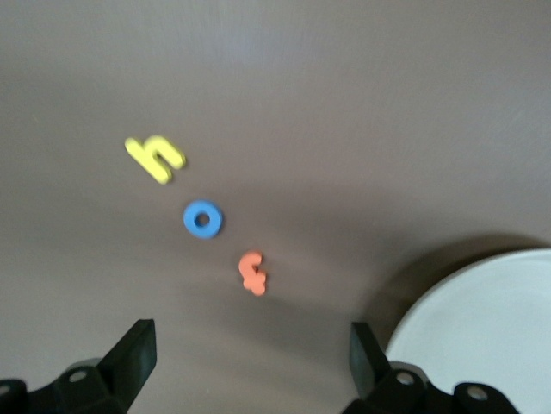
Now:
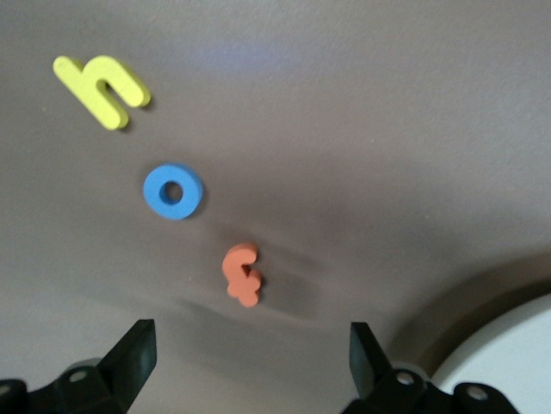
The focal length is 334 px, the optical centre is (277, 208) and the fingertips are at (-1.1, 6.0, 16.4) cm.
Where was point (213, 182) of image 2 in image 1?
[229, 210]
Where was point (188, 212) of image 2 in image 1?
[214, 232]
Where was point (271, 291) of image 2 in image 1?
[273, 283]
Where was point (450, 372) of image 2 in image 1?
[407, 320]
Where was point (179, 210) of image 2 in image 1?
[207, 231]
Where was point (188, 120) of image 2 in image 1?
[211, 172]
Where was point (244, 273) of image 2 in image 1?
[254, 271]
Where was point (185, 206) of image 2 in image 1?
[211, 228]
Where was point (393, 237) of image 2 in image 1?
[357, 237]
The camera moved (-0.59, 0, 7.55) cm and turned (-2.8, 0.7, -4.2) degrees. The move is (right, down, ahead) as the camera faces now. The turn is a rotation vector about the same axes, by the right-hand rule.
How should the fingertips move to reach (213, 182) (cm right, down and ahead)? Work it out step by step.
Match in image 1: (229, 210)
Lens distortion: small
With the camera's turn undone = (229, 210) rotated by (2.8, -0.7, 4.2) degrees = (225, 190)
Parallax in x = 225 − 213 = 12 px
Pixels from centre = 225 − 277 = -52 px
Depth = (focal length × move right − pixels from centre × move ahead) / parallax = (334 × (-0.59) − (-52) × 7.55) / 12 = (-197.06 − (-392.6)) / 12 = 195.54 / 12 = 16.3 cm
Right of the camera = (x − centre x) × depth / focal length = (213 − 277) × 16.3 / 334 = -3.1 cm
Down from the camera = (y − centre y) × depth / focal length = (182 − 208) × 16.3 / 334 = -1.3 cm
From the fingertips = (right, down, depth) − fingertips = (-3.1, -1.3, 16.3) − (-1.1, 6.0, 16.4) = (-2.0, -7.3, -0.1) cm
Between the fingers? no
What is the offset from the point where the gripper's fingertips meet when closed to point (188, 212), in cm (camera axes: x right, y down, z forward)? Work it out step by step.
Match in image 1: (214, 232)
Lens distortion: small
With the camera's turn undone = (214, 232) rotated by (2.8, -0.7, 4.2) degrees = (209, 211)
Parallax in x = 209 − 188 = 21 px
Pixels from centre = 209 − 277 = -68 px
Depth = (focal length × move right − pixels from centre × move ahead) / parallax = (334 × (-0.59) − (-68) × 7.55) / 21 = (-197.06 − (-513.4)) / 21 = 316.34 / 21 = 15.1 cm
Right of the camera = (x − centre x) × depth / focal length = (188 − 277) × 15.1 / 334 = -4.0 cm
Down from the camera = (y − centre y) × depth / focal length = (212 − 208) × 15.1 / 334 = 0.2 cm
From the fingertips = (right, down, depth) − fingertips = (-4.0, 0.2, 15.1) − (-1.1, 6.0, 16.4) = (-2.9, -5.8, -1.3) cm
Between the fingers? no
